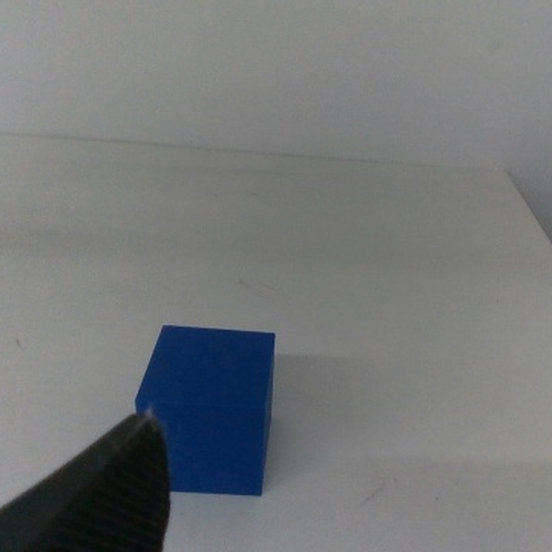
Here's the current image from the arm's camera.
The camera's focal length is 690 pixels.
The side-to-side move that centers the gripper on the small matte blue cube is 5.9 cm to the left.
